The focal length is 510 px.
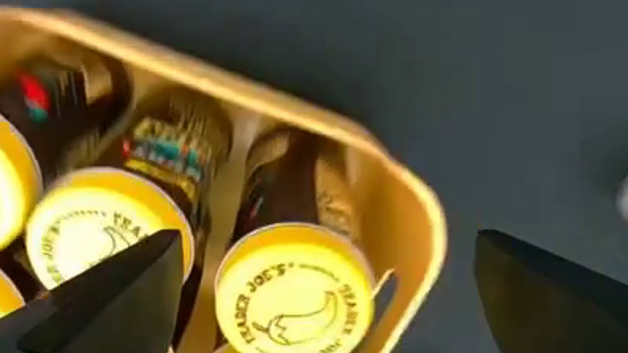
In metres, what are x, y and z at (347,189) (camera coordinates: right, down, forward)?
(0.012, 0.005, 0.198)

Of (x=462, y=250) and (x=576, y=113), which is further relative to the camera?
(x=462, y=250)

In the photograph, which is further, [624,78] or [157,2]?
[624,78]

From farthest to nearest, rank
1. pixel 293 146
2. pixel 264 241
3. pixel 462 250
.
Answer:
pixel 462 250 > pixel 293 146 > pixel 264 241

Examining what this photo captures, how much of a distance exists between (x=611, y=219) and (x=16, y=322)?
27.9 cm

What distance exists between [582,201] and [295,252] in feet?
0.596

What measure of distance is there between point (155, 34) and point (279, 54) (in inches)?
2.22

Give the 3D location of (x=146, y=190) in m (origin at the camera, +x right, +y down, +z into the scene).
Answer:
(-0.049, 0.004, 0.147)

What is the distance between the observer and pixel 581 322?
0.248 feet

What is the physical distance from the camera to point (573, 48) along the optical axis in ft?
0.768

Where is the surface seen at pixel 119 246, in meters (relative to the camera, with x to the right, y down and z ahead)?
(-0.056, 0.020, 0.144)

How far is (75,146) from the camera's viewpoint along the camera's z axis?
0.168 metres

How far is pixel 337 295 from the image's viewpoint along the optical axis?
15.4 cm

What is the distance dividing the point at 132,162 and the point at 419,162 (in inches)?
5.72

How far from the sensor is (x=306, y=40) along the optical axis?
0.229 meters

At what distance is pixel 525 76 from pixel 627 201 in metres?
0.085

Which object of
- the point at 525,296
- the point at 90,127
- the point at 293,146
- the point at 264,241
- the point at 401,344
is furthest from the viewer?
the point at 401,344

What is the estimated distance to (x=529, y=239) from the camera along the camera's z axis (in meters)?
0.273

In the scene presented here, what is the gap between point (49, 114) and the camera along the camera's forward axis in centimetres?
16.1

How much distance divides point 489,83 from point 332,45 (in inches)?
2.91

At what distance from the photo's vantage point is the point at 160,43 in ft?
0.746

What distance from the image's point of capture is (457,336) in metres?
0.298

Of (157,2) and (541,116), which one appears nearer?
(157,2)
